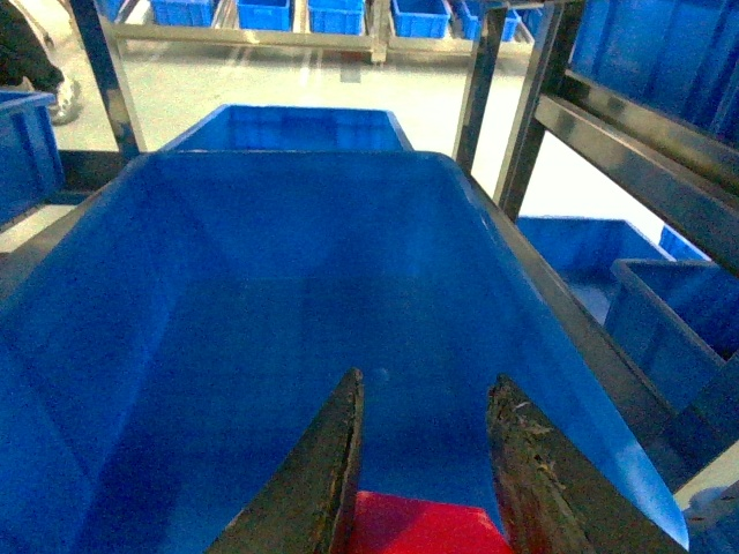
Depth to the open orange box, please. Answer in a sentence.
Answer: I don't see the open orange box anywhere in the frame.
